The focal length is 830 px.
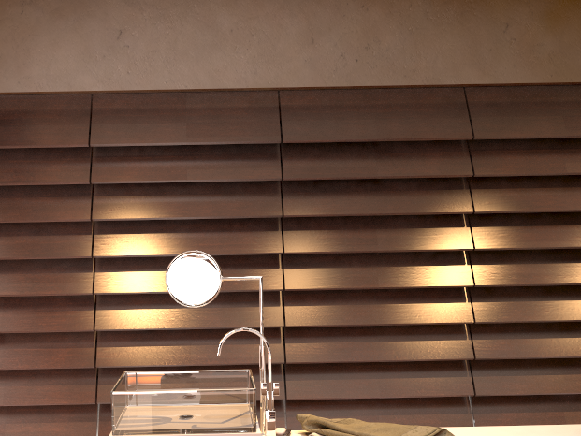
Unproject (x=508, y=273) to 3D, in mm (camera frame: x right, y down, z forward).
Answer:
(1127, 293, 4404)

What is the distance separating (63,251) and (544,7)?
2785 millimetres

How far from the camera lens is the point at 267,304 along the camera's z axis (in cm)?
431

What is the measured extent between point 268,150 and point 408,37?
922 millimetres

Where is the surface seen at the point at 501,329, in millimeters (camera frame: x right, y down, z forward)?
(1104, 592, 4444)

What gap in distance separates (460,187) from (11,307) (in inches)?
95.4

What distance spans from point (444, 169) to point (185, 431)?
2.50 metres

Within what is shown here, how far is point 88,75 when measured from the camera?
14.0 ft

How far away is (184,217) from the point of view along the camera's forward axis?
422 centimetres

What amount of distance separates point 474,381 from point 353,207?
1113 mm

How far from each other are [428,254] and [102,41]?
2.02m

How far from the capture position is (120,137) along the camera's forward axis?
13.9 ft

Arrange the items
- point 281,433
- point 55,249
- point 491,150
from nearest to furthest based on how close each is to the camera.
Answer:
1. point 281,433
2. point 55,249
3. point 491,150

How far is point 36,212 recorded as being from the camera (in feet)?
13.7

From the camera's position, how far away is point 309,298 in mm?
4349

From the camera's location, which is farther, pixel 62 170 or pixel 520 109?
pixel 520 109

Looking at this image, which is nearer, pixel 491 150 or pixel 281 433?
pixel 281 433

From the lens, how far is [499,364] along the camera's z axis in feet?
14.6

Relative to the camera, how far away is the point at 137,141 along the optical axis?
166 inches

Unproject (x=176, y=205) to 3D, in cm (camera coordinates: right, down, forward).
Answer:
(-59, -7, 426)

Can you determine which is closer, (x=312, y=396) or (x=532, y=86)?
(x=312, y=396)

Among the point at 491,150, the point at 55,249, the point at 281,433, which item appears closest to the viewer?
the point at 281,433

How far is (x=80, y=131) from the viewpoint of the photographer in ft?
13.9
